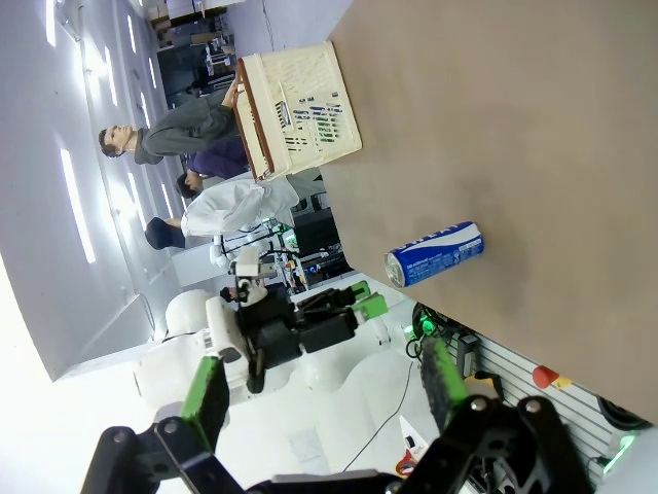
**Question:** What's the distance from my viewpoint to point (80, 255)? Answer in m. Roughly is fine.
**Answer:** about 2.8 meters

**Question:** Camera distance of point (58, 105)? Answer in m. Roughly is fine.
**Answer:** about 2.7 meters

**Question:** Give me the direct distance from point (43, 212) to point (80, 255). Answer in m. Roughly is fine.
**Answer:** about 0.6 meters

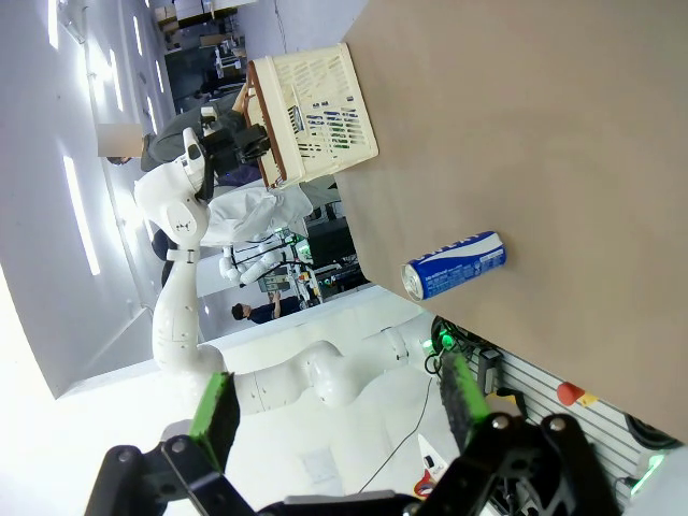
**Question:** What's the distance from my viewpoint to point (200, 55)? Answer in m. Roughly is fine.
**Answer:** about 5.9 meters

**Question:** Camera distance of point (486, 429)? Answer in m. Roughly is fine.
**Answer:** about 0.1 meters

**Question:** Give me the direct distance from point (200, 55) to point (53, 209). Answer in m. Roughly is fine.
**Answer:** about 4.8 meters

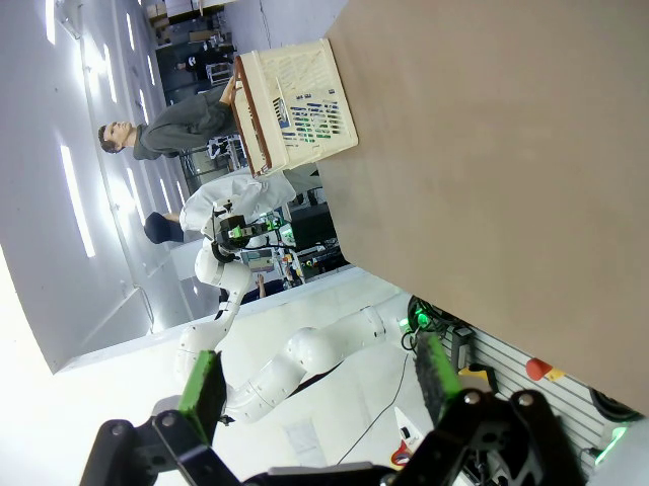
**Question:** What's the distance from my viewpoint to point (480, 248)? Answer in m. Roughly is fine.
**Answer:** about 0.5 meters

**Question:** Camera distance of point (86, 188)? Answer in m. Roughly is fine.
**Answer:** about 3.1 meters

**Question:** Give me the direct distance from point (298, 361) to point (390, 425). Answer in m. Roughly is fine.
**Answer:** about 0.7 meters

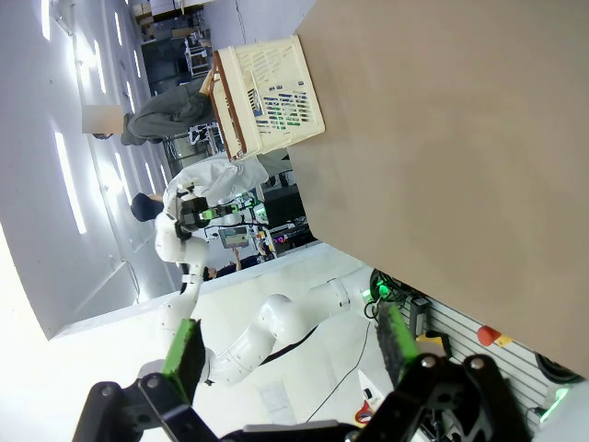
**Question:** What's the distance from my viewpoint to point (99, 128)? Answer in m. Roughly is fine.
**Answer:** about 1.7 meters

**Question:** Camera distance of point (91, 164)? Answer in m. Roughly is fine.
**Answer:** about 3.5 meters

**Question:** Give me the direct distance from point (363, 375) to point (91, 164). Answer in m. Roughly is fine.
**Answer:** about 3.9 meters

